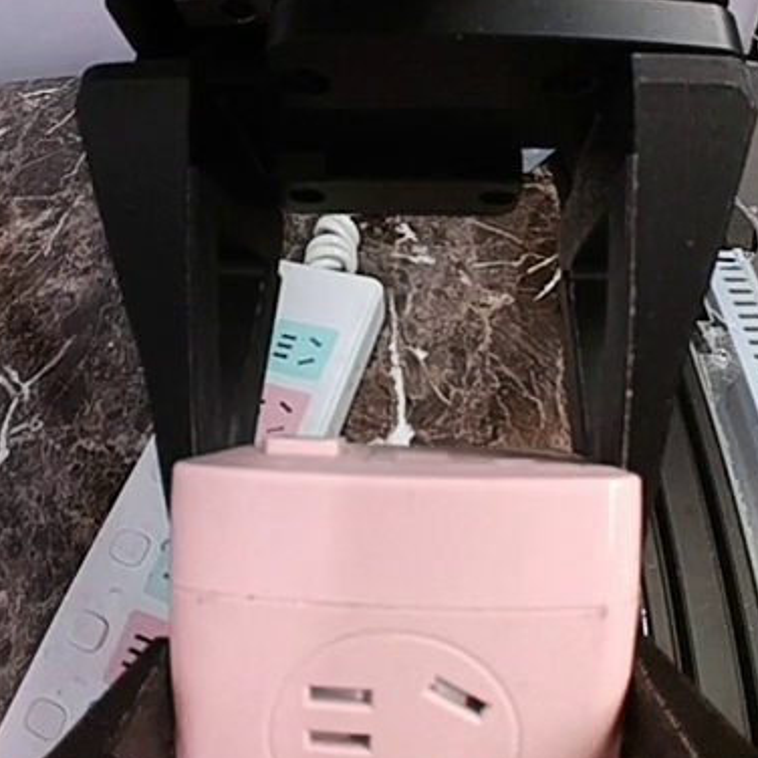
The distance separating the white power strip at (113, 609) from the fingertips is 0.205m.
